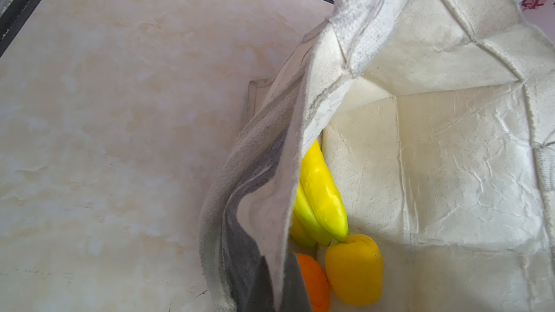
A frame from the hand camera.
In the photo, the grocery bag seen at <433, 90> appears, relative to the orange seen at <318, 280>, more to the right.
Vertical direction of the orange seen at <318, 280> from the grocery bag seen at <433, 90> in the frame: down
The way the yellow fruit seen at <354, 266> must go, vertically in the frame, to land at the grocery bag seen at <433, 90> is up.
